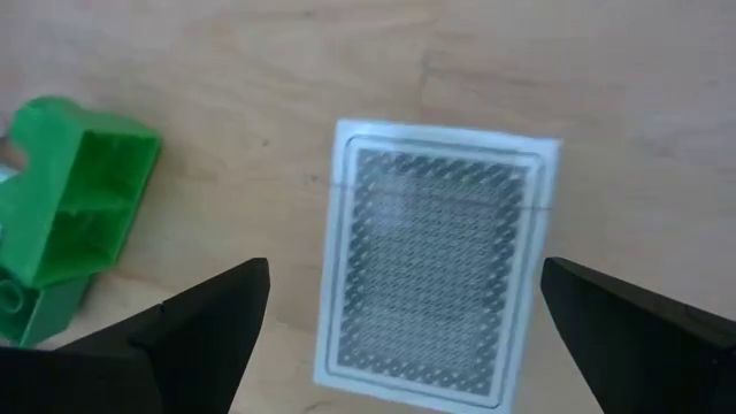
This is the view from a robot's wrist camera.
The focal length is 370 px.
Seen from the camera, does reaching the green block at column 63, row 219 from its right put the hand between the grey-backed card deck and the green block at column 63, row 219?
yes
Scanning the picture right to left like Arabic text, which would you reach first, the green block at column 63, row 219 or the grey-backed card deck?
the grey-backed card deck
